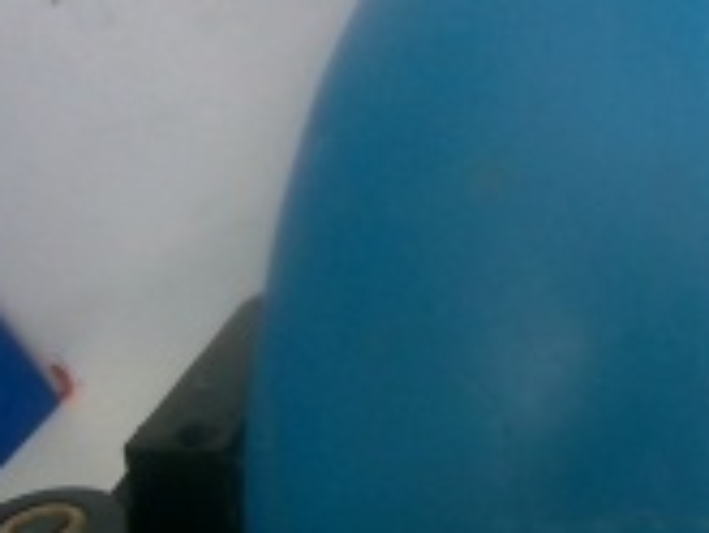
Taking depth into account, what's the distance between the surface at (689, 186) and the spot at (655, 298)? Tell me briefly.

Close to 0.008 metres.

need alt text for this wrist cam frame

Blurry close-up of a large smooth blue object beside a dark gripper part, with a pale surface behind.

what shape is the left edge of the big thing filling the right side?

It's a smooth outward curve that steepens to nearly vertical lower down.

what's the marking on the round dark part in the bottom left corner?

a tan curved line

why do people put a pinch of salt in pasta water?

It seasons the pasta as it cooks.

